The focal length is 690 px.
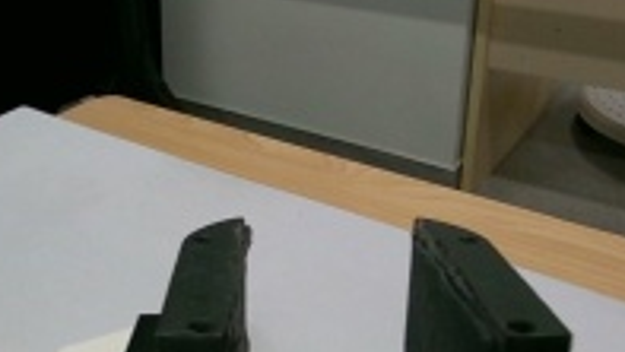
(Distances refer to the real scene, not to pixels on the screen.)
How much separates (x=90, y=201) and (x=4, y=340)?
0.481 feet

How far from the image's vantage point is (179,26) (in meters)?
1.886

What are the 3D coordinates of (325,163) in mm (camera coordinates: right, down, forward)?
(9, -9, 565)

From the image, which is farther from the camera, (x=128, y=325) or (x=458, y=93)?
(x=458, y=93)

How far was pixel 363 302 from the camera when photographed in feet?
1.251

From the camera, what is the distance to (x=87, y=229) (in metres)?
0.450

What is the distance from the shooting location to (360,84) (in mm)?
1677

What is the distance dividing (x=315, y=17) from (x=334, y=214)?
49.72 inches

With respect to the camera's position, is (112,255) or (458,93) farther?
(458,93)

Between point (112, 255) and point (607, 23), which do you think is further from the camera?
point (607, 23)

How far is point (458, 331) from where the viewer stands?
0.274ft

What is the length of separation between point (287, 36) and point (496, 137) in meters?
0.567

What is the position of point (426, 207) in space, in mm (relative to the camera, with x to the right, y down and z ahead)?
(81, 24, 502)

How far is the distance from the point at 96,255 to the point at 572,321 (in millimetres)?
280

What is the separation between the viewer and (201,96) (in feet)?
6.374

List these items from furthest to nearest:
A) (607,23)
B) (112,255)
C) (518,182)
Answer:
(518,182), (607,23), (112,255)

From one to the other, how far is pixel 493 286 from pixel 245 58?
5.801ft

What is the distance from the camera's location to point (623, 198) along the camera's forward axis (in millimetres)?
1633

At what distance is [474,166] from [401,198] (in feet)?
3.814

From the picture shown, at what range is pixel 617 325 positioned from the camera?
36.1 cm

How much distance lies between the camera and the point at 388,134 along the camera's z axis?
169.6 centimetres

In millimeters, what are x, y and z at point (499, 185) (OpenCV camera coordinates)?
(447, 26, 1693)

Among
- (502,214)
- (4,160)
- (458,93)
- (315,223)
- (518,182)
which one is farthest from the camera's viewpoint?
(518,182)
